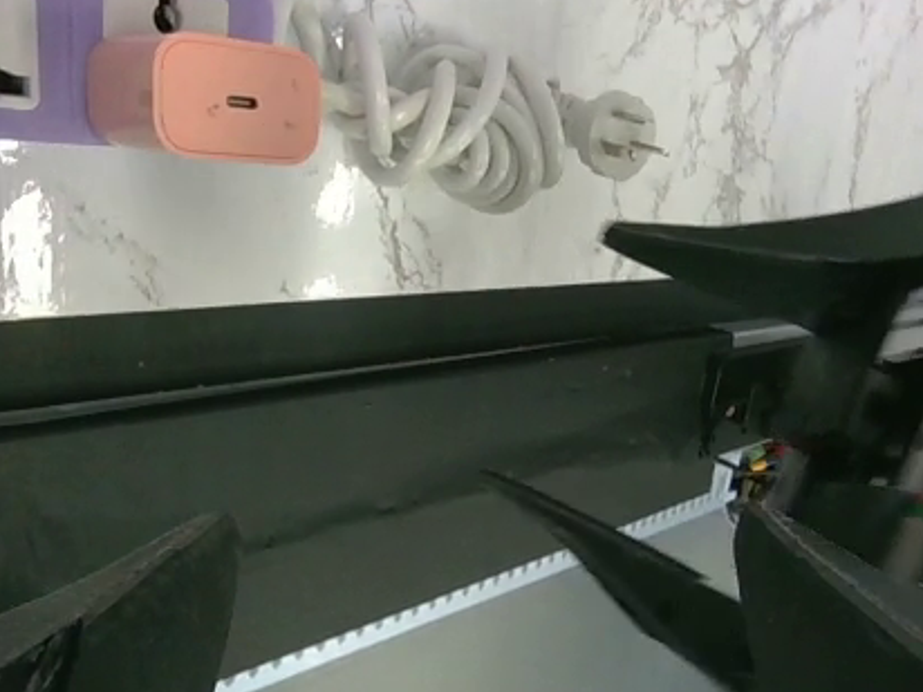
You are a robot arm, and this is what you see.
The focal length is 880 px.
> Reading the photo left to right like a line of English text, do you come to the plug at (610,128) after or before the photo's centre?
After.
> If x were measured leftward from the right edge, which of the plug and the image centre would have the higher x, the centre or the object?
The centre.
